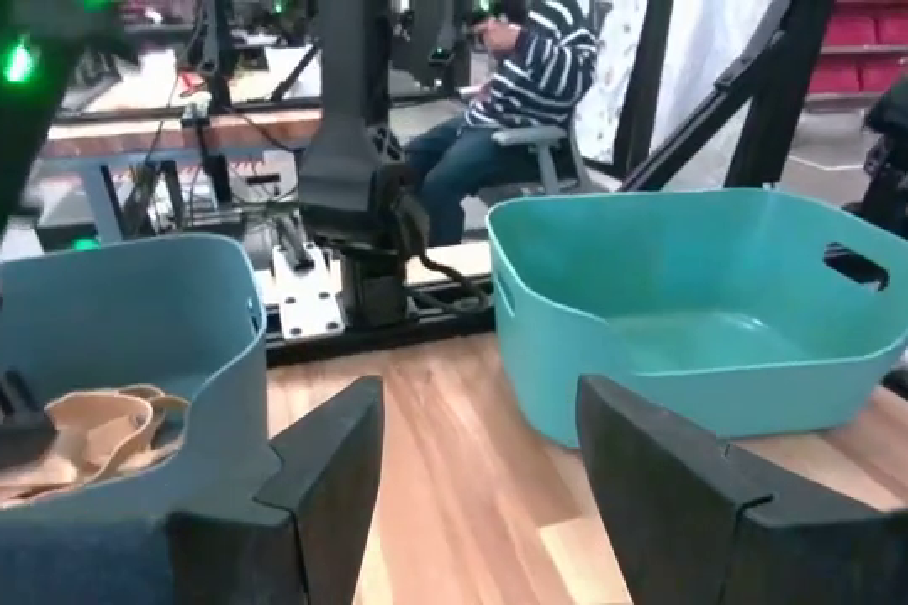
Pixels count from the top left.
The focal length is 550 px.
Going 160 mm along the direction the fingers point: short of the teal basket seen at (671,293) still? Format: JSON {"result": true}
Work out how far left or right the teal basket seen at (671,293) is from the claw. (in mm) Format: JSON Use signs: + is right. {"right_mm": 200}
